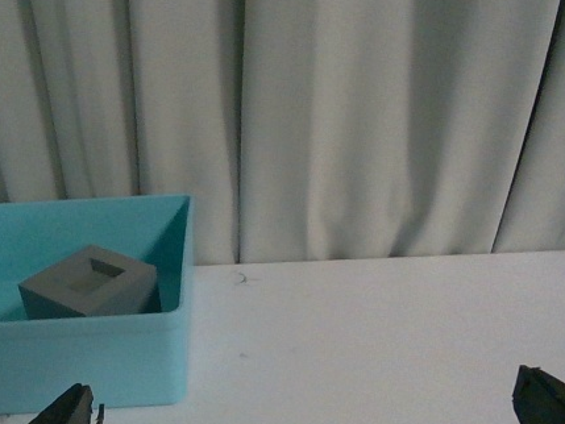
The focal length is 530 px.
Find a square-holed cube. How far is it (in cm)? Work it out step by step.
Pixel: (98, 281)
Edge pixels: (19, 284), (155, 277)
Span in the image = sqrt((155 - 19)^2 + (284 - 277)^2) = 136 px
True span ≈ 12.0 cm
Depth = focal length * true span / span in the image = 530 * 12.0 / 136 = 46.8 cm
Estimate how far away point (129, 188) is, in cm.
59.6
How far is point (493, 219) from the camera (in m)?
0.625
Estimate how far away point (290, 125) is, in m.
0.545
